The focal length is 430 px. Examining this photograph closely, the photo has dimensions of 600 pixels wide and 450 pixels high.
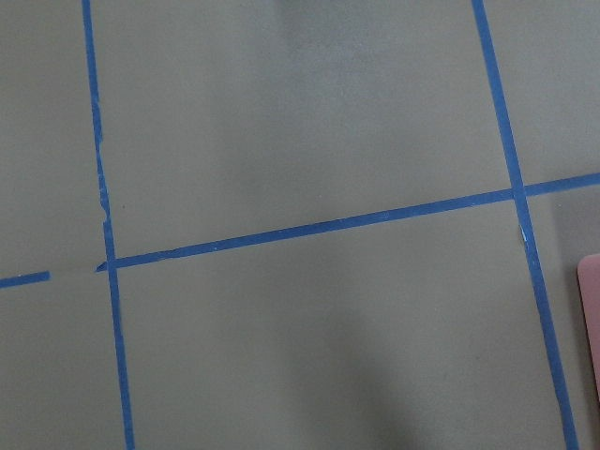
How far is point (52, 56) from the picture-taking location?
0.482 meters

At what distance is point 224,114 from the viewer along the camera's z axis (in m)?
0.443

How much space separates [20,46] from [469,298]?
55.1cm

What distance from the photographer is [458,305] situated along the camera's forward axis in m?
0.391

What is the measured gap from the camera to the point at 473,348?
38.5cm

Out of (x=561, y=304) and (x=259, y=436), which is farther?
(x=259, y=436)

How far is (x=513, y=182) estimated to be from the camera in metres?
0.392

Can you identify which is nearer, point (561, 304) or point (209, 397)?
point (561, 304)

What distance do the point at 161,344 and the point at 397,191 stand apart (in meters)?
0.276

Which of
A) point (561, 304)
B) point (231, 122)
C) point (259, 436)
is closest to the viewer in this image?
point (561, 304)

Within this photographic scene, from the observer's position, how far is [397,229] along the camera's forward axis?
406 millimetres

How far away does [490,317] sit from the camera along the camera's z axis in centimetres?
38.5

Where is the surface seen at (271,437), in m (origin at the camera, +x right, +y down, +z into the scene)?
(-0.028, 0.200, 0.405)

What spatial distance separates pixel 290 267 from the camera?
1.373 ft

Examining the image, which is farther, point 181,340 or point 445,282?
point 181,340

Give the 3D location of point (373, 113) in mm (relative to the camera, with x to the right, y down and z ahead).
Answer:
(70, -106, 418)

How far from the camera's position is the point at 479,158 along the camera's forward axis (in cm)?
39.9

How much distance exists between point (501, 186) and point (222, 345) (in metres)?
0.301

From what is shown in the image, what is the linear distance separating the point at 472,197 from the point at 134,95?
35.9 cm

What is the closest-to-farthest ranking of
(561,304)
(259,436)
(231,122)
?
(561,304) < (259,436) < (231,122)

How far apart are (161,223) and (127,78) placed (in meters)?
0.163

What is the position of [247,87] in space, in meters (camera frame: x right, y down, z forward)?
(-0.054, -0.139, 0.442)
